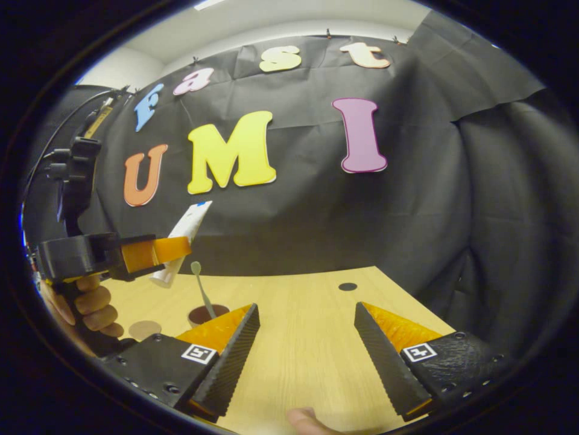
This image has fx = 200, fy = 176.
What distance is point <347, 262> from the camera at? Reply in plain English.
Point <347, 262> has a depth from the camera of 637 millimeters.
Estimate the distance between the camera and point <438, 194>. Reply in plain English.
Measured from the camera, point <438, 194> is 518 millimeters away.
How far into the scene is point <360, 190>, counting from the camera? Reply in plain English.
Point <360, 190> sits 580 millimeters from the camera.
